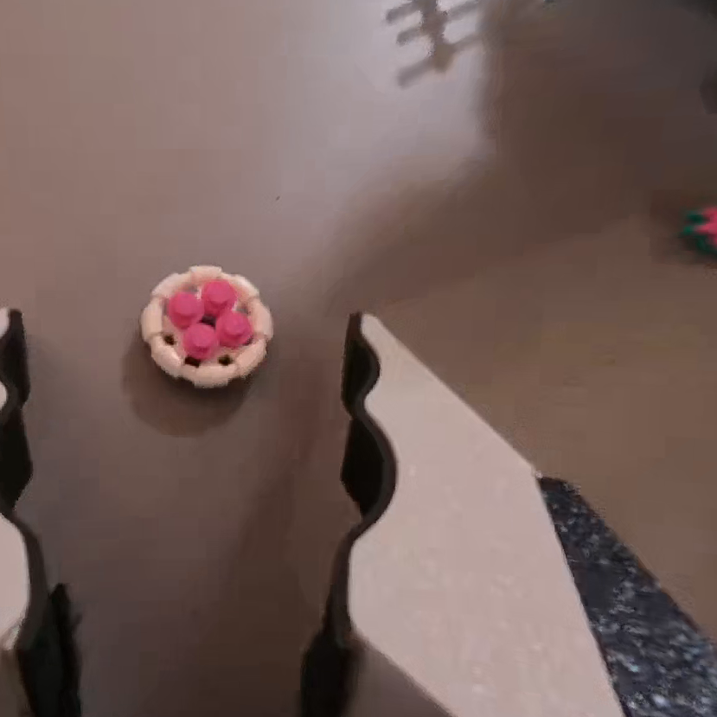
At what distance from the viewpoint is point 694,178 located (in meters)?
0.221

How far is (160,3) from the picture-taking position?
18.9 centimetres

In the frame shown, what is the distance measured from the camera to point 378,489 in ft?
0.316

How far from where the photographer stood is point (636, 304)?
19.7 centimetres

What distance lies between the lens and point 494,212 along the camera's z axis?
195 millimetres

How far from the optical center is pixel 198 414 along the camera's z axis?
0.148 meters

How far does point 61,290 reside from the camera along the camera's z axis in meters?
0.149
